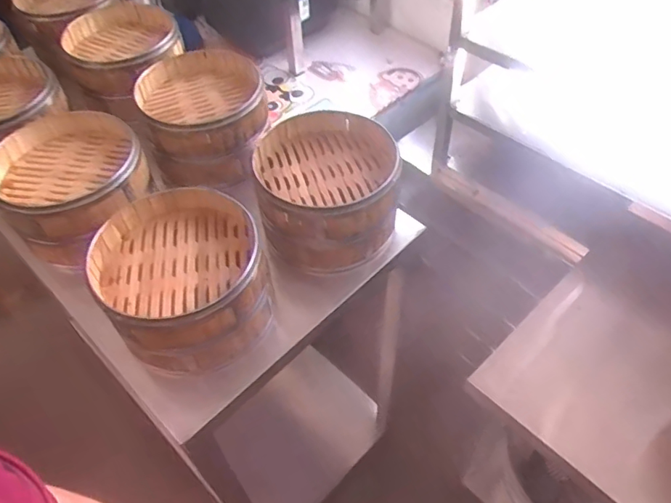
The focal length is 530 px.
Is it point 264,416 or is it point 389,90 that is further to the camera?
point 264,416

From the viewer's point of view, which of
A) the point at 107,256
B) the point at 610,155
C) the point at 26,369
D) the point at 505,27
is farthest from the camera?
the point at 26,369

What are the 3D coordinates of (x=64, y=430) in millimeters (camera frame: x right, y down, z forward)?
(-993, 657, 1943)

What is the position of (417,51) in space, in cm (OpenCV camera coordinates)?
(23.9, -58.2, 154.6)

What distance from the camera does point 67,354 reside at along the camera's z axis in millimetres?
1936

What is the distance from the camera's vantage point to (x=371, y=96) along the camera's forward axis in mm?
1381

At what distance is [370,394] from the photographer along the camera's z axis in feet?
5.05

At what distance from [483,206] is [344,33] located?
2.379ft

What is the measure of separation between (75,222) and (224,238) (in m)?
0.23

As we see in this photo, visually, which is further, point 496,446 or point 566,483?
point 496,446

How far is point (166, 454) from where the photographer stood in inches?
77.97

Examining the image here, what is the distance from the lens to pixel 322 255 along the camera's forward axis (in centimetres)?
75.9

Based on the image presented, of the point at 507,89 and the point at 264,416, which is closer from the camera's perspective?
the point at 507,89

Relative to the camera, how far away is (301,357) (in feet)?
4.99

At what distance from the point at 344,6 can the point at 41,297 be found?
1.44m

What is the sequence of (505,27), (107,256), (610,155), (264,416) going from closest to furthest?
(107,256)
(505,27)
(610,155)
(264,416)

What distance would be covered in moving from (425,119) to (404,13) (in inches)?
13.39

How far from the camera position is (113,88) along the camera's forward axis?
1007 millimetres

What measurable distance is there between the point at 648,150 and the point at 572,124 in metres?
0.21

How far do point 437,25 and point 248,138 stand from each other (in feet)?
2.98

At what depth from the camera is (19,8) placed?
1.29m

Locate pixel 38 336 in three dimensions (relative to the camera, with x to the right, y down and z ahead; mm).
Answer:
(-1073, 308, 1913)

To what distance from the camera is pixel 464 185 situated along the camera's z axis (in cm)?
125.9
